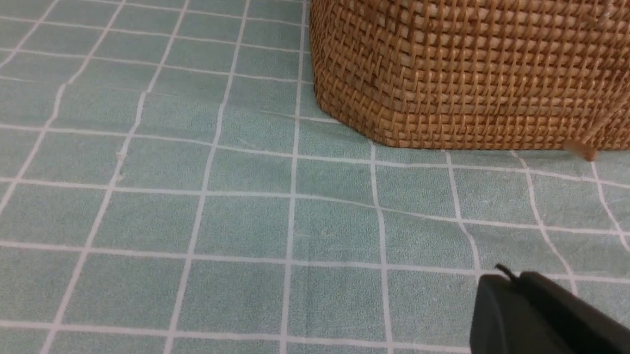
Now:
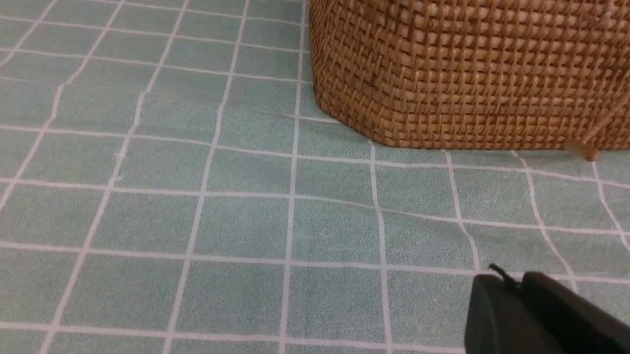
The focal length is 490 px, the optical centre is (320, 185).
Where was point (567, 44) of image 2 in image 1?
[566, 45]
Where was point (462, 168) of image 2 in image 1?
[461, 168]
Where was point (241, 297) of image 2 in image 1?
[242, 296]
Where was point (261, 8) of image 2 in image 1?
[262, 9]
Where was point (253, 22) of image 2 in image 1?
[253, 23]
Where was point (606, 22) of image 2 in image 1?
[605, 22]
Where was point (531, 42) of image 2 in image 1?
[531, 43]
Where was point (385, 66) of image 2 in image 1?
[385, 66]
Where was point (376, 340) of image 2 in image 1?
[376, 339]
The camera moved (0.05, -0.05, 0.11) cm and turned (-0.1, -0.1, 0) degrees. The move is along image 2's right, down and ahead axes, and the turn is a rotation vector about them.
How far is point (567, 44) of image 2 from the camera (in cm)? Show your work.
In image 1: (566, 45)
Lens distortion: small
Without the rotation = (566, 45) rotated by (0.1, 0.1, 0) degrees = (567, 44)
Shift in x = 567 − 567 = 0 px, too small to triangulate
Depth ≈ 26.2 cm
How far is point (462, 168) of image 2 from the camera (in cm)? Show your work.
In image 1: (461, 168)
Lens distortion: small
Without the rotation = (461, 168) rotated by (0.1, 0.1, 0) degrees = (462, 167)
Shift in y = 167 − 168 = -1 px, too small to triangulate
Depth ≈ 29.7 cm
